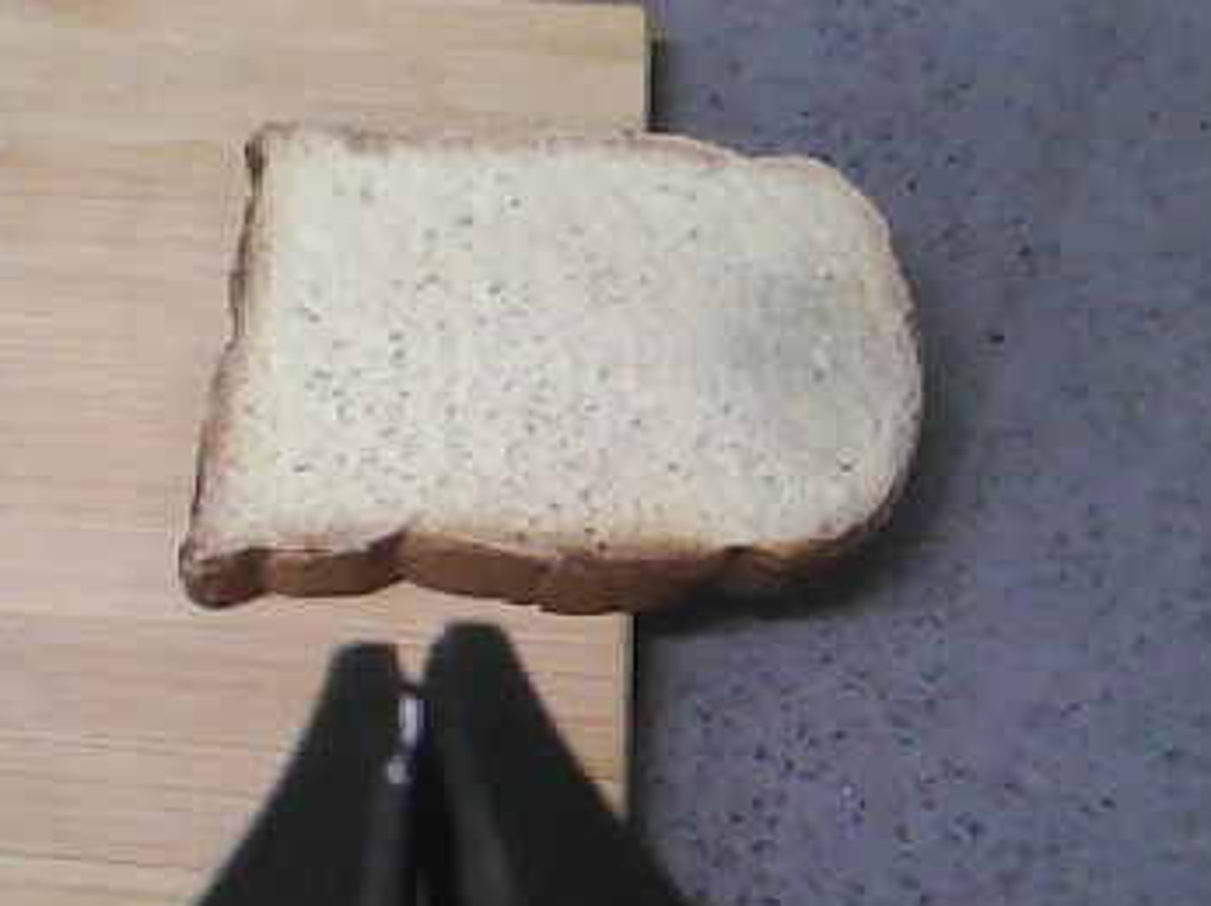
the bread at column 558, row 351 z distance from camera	0.343 m
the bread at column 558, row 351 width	0.137 m
